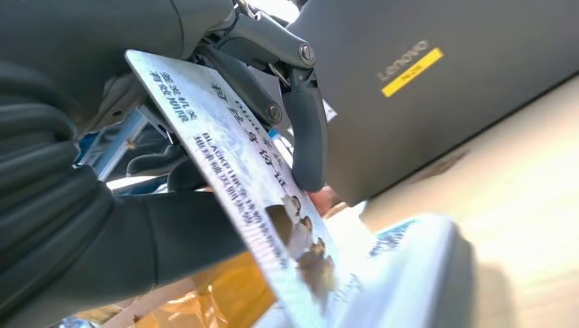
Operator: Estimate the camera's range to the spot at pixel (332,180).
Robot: 0.409 m, roughly.
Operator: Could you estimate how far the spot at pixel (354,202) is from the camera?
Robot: Roughly 0.413 m.
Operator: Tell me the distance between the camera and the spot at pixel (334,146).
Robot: It's 0.390 m away.
